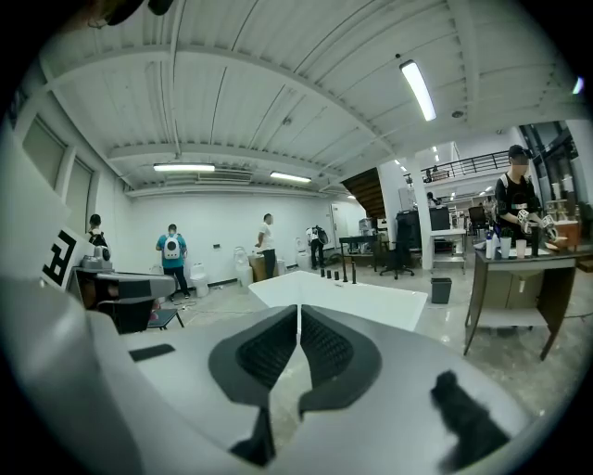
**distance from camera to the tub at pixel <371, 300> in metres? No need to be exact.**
The camera is 1.0 metres from the tub at pixel <371, 300>.

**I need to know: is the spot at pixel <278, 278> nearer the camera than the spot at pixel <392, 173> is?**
Yes.

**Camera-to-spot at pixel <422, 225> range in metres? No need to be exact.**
I'd estimate 2.4 metres.

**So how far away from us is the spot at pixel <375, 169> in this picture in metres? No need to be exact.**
Around 3.6 metres.

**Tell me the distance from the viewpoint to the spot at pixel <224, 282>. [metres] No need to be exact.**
The camera is 3.5 metres from the spot at pixel <224, 282>.

